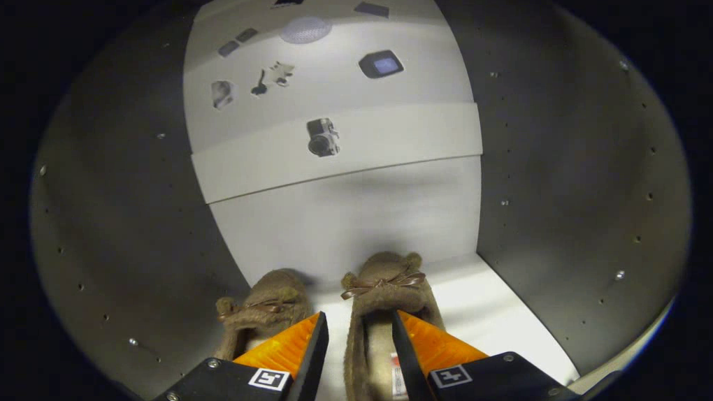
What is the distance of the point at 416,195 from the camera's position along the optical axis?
0.833 ft

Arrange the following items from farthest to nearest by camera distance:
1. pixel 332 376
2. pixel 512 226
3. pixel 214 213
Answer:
pixel 214 213 > pixel 512 226 > pixel 332 376

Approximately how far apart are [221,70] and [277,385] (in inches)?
12.79

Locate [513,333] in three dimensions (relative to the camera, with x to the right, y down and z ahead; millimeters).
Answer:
(156, 144, 146)

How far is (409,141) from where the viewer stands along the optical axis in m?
0.234

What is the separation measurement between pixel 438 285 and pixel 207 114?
365mm

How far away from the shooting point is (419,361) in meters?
0.072

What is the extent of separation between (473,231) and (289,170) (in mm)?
248

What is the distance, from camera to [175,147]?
0.619ft

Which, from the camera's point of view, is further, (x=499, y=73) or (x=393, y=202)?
(x=393, y=202)

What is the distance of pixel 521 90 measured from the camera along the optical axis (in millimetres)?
137

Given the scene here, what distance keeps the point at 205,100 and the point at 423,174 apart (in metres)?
0.275

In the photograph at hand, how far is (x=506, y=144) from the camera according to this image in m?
0.190

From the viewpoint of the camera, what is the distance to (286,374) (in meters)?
0.059

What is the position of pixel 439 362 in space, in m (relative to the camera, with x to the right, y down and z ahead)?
(0.036, 0.078, 0.069)

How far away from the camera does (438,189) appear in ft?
0.831

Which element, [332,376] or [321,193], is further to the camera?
[321,193]

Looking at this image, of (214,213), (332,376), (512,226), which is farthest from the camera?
(214,213)

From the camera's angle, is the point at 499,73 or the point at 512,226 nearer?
the point at 499,73

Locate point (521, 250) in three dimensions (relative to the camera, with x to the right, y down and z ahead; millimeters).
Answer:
(173, 55, 190)

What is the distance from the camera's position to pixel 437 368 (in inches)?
2.53

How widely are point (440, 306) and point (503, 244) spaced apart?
111mm

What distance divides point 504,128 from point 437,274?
0.217 metres
